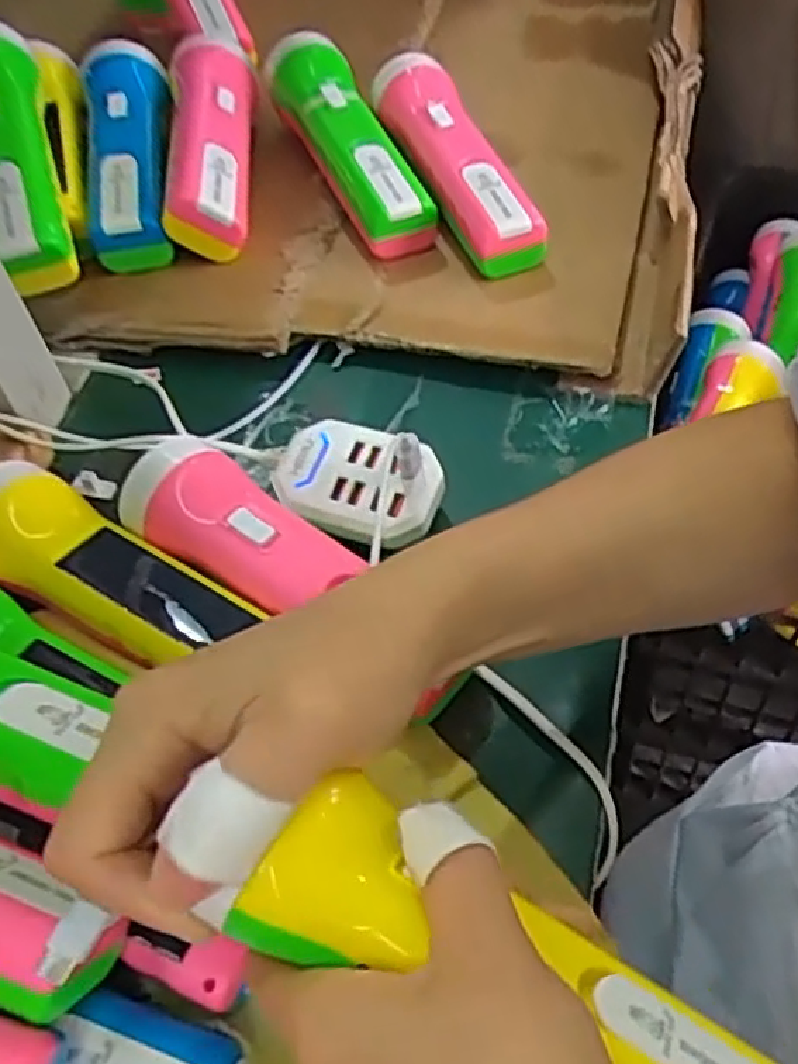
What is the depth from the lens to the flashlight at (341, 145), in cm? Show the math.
Edge pixels: (284, 37), (416, 252)
Real span across the view: about 15.3 cm
Span in the image = sqrt((416 - 284)^2 + (252 - 37)^2) = 252 px
Focal length: about 910 px
Depth = focal length * real span / span in the image = 910 * 15.3 / 252 = 55.2 cm
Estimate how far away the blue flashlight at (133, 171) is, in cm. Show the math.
Edge pixels: (121, 39), (132, 274)
Real span across the view: about 14.1 cm
Span in the image = sqrt((132 - 121)^2 + (274 - 39)^2) = 235 px
Depth = focal length * real span / span in the image = 910 * 14.1 / 235 = 54.6 cm
